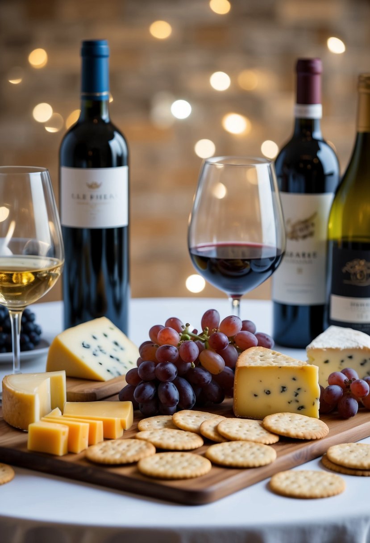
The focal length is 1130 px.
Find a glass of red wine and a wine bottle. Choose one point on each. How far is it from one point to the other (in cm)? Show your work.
Glass of red wine: at (236, 225), depth ≈ 113.4 cm
Wine bottle: at (94, 202), depth ≈ 118.3 cm
Gap in the image plane ≈ 14.9 cm
Depth gap = 118.3 - 113.4 = 4.9 cm
Straight-line distance = √(gap in the image plane² + depth gap²) = √(14.9² + 4.9²) = 15.7 cm
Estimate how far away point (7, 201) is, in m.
1.04
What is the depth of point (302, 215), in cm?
121.1
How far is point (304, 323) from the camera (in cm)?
124.2
